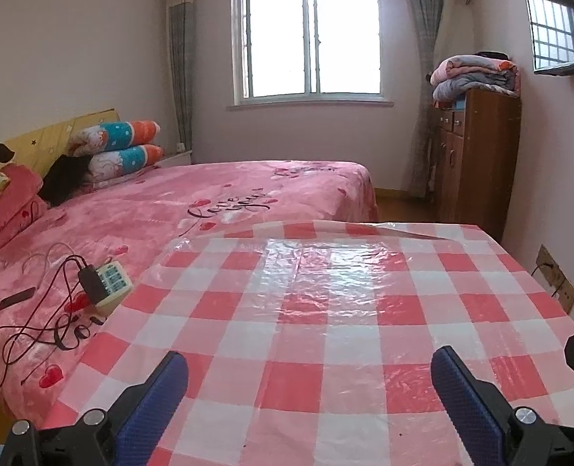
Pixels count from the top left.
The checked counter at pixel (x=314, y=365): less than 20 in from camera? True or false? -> True.
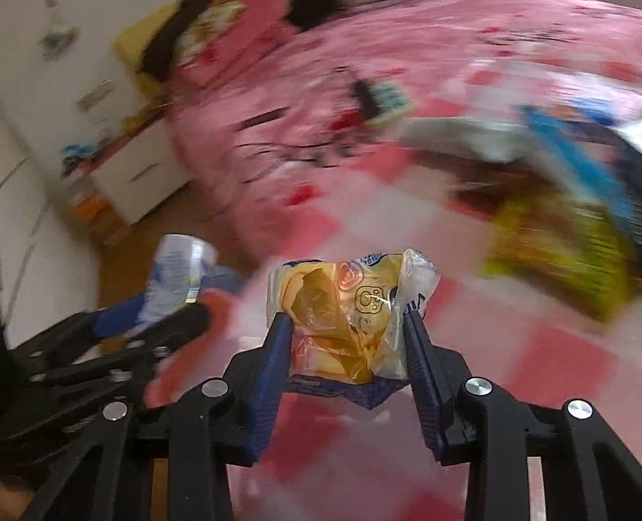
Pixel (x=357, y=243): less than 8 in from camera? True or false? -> False.
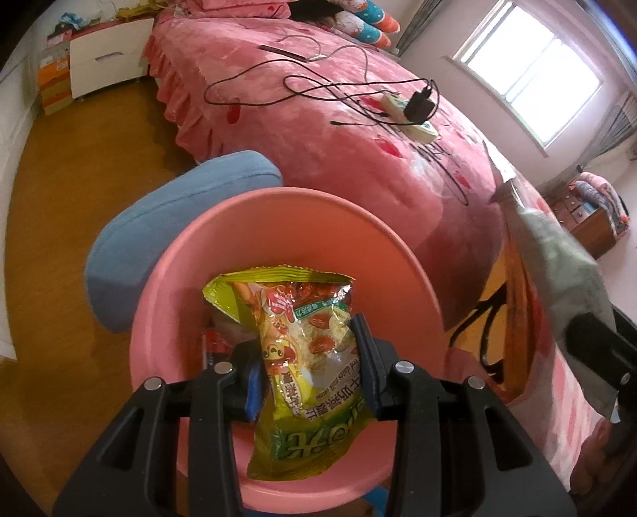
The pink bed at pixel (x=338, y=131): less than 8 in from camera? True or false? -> False.
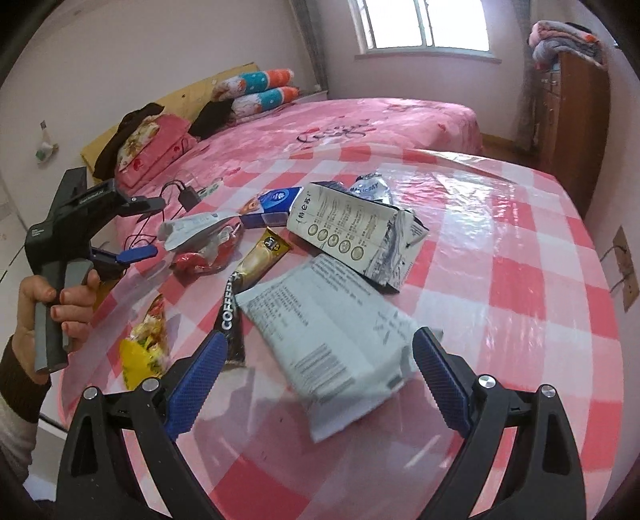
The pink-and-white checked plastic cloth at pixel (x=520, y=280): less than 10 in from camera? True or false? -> True.
